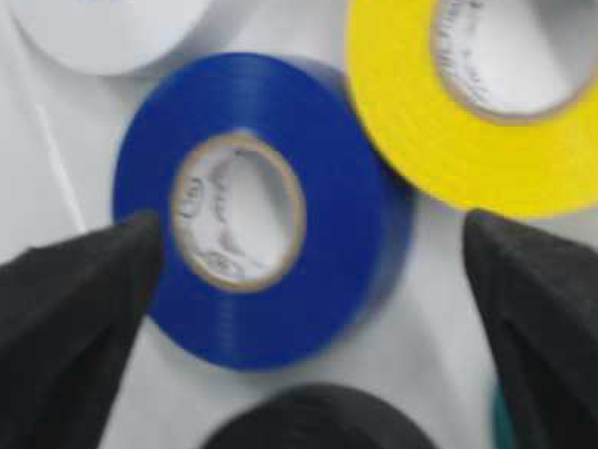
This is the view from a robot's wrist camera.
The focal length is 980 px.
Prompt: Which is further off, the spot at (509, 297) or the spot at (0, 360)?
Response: The spot at (509, 297)

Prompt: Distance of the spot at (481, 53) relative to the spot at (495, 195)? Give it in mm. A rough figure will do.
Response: Roughly 35 millimetres

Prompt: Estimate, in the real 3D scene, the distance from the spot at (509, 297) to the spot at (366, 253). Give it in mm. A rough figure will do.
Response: Roughly 70 millimetres

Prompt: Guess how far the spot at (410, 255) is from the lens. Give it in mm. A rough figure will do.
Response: Roughly 226 millimetres

